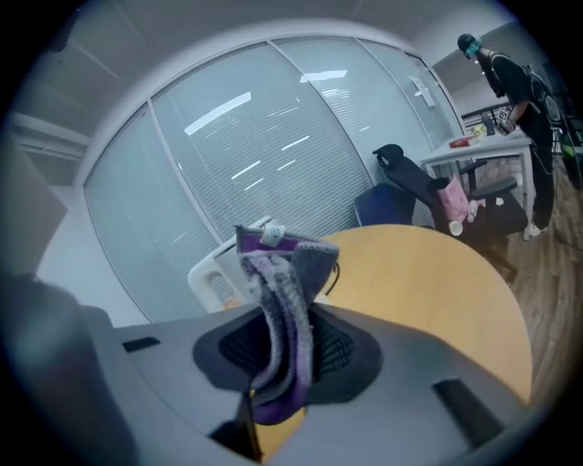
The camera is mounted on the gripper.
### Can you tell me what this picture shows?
A gripper holds a folded purple and grey fabric item near a round wooden table, while a person in dark clothes stands at a white table in the background.

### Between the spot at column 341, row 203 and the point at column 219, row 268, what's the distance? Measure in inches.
It comes to 33.3 inches.

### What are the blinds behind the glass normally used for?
Blinds are normally used to block light and give privacy.

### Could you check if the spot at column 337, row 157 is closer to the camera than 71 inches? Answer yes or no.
yes

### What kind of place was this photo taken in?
It looks like an indoor office or workroom with a wooden floor and large glass panels along the wall.

